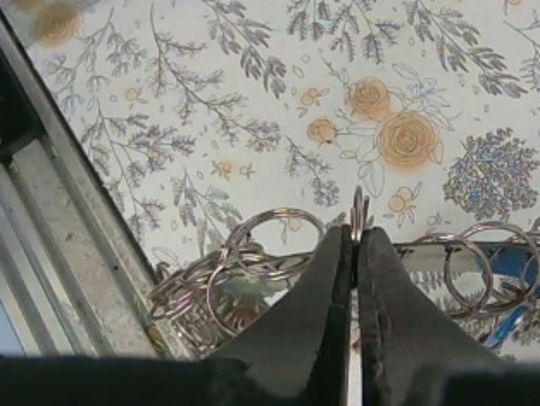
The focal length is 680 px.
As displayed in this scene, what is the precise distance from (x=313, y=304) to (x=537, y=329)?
12.74 inches

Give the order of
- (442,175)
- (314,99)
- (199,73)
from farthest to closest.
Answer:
1. (199,73)
2. (314,99)
3. (442,175)

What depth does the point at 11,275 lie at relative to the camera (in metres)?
0.48

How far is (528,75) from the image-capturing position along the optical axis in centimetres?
42.3

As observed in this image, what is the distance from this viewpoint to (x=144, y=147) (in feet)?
1.58

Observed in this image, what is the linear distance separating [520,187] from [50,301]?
0.31m

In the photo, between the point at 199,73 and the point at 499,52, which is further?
the point at 199,73

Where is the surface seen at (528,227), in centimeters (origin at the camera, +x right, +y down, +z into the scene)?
(15.7, 1.5, 39.5)

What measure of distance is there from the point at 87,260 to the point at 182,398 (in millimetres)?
448

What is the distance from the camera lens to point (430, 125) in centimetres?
43.0

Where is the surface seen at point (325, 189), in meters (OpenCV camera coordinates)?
(0.036, -0.009, 0.437)

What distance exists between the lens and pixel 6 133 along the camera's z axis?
502 millimetres

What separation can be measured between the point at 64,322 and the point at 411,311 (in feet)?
1.31

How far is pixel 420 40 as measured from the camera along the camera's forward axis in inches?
17.74

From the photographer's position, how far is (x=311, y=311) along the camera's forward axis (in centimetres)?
9.6

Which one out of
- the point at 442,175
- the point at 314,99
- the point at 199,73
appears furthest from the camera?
the point at 199,73

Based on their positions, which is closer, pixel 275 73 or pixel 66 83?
pixel 275 73

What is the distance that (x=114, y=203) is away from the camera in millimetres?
476

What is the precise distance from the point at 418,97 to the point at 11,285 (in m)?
0.30

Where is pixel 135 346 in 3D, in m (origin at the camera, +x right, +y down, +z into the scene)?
(-0.082, 0.088, 0.440)

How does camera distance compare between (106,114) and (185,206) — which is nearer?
(185,206)

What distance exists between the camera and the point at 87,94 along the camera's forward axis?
0.51m

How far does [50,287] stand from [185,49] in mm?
188
